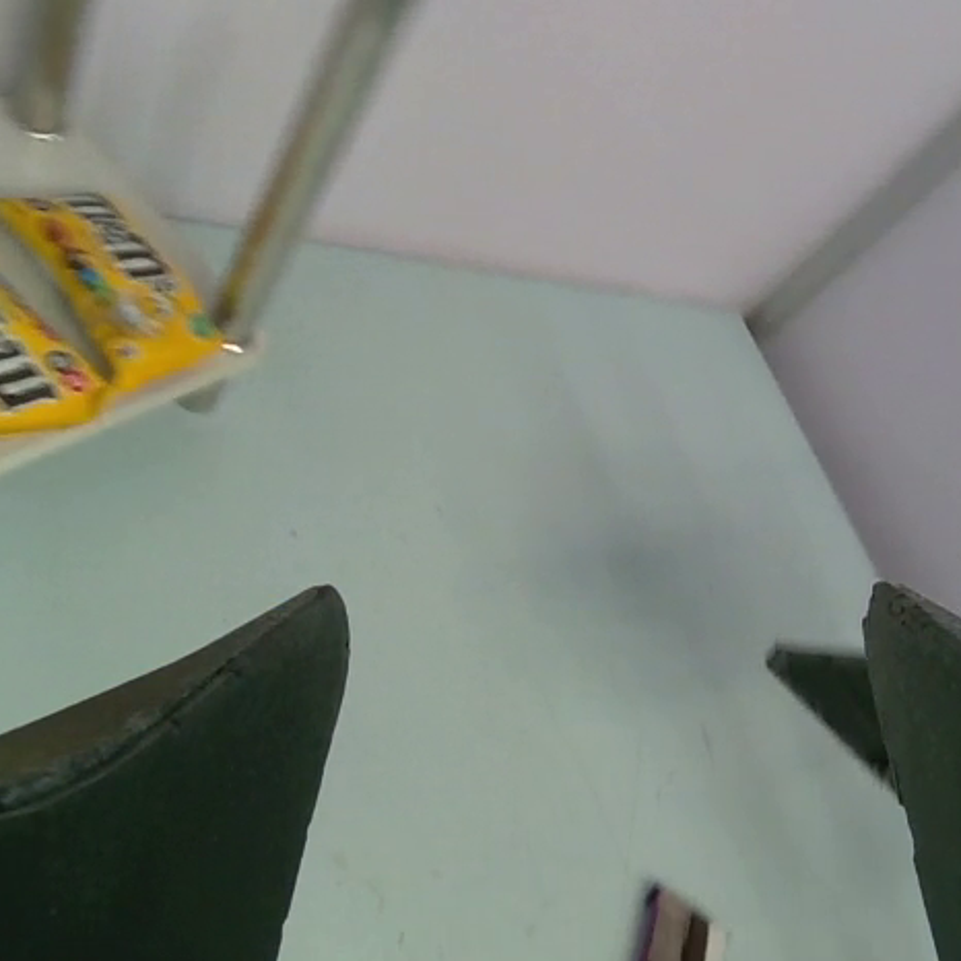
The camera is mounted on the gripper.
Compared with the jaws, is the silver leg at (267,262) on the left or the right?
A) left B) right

A)

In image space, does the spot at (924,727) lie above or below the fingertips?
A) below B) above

A)

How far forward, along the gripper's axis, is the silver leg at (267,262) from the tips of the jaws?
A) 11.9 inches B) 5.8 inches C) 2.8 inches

A)

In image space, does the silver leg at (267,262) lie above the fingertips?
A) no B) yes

B)

